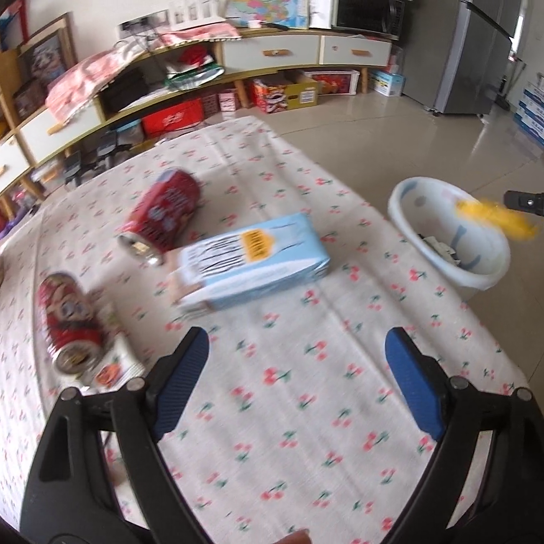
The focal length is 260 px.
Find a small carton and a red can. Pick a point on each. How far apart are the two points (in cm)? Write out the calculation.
Small carton: at (224, 270), depth ~ 17.6 cm
Red can: at (165, 208), depth ~ 20.2 cm
Gap in the image plane ~ 8.3 cm
Depth gap = 20.2 - 17.6 = 2.6 cm
Total distance = sqrt(gap in the image plane**2 + depth gap**2) = sqrt(8.3**2 + 2.6**2) = 8.7 cm
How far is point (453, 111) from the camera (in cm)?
118.3
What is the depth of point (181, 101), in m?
0.909
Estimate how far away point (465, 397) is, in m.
0.060
